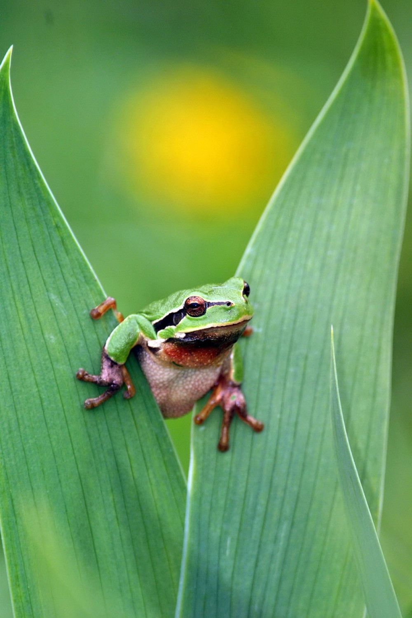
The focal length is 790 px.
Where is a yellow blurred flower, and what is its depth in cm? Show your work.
Position in the image: (201, 143)
Opposite edges: (120, 117), (283, 169)
Apparent size = sqrt((283 - 120)^2 + (169 - 117)^2) = 171 px
Actual size: about 4.1 cm
Distance from the camera = focal length * actual size / apparent size = 790 * 4.1 / 171 = 18.9 cm
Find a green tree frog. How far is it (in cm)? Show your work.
Position in the image: (181, 353)
Opposite edges: (78, 371), (250, 331)
Apparent size = sqrt((250 - 78)^2 + (371 - 331)^2) = 177 px
Actual size: about 2.6 cm
Distance from the camera = focal length * actual size / apparent size = 790 * 2.6 / 177 = 11.6 cm
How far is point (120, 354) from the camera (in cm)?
10.9
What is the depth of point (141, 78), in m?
0.190
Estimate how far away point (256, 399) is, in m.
0.114
